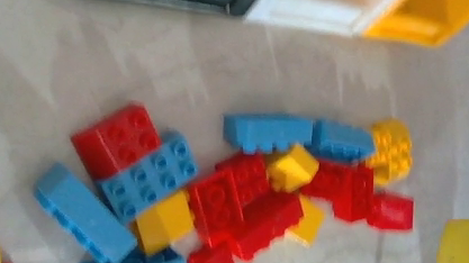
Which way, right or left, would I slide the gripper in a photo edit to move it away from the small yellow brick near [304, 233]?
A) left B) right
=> A) left
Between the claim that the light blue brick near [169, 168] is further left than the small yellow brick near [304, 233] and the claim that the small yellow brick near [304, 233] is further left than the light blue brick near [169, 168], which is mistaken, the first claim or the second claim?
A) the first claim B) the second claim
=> B) the second claim
